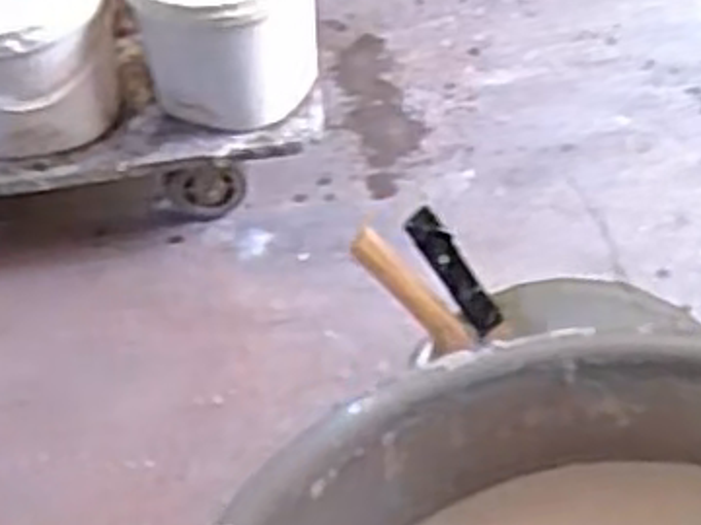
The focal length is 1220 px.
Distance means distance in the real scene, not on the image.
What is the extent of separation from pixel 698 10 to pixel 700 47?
0.10 m

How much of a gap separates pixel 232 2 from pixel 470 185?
1.798 ft

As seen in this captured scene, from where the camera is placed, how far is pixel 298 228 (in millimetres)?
1910

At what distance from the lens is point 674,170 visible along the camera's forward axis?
193.1cm

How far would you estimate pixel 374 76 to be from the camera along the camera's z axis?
216.4 cm

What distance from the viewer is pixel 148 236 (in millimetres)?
1960

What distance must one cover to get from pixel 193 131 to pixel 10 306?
403 millimetres

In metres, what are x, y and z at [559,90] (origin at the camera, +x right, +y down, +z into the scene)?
(0.361, -0.297, 2.081)

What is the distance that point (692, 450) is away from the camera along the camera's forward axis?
2.411 ft

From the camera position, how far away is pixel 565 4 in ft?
7.35

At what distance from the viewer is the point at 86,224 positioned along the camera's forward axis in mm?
2000

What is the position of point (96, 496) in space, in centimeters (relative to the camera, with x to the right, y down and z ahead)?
(-32.3, 29.8, 158.8)

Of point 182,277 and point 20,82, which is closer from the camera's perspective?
point 20,82

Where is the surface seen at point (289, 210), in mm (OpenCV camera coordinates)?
(-97, -82, 1933)

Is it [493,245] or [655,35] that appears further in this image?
[655,35]

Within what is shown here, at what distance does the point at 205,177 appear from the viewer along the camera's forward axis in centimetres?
182.0

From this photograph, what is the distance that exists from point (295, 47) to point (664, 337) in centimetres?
108.7

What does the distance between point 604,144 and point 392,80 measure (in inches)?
15.96

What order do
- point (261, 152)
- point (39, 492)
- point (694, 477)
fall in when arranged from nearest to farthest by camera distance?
point (694, 477) → point (39, 492) → point (261, 152)

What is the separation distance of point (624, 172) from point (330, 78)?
0.54 metres

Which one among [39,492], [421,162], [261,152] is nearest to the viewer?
[39,492]

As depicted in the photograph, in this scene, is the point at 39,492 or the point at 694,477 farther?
the point at 39,492

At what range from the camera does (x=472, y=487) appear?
0.75m
